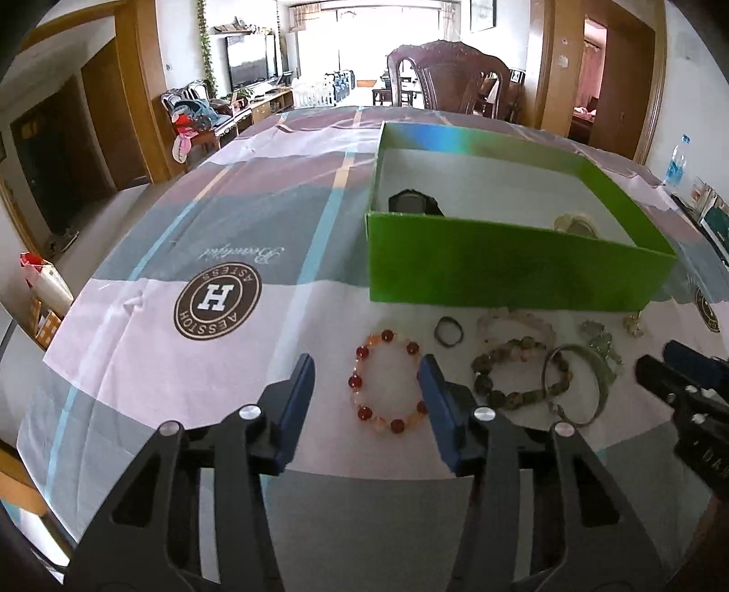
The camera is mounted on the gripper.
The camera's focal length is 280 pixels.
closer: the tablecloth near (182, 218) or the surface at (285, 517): The surface at (285, 517)
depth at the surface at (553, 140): 52.0 centimetres
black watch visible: Yes
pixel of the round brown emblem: (218, 300)
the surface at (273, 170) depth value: 36.2 centimetres
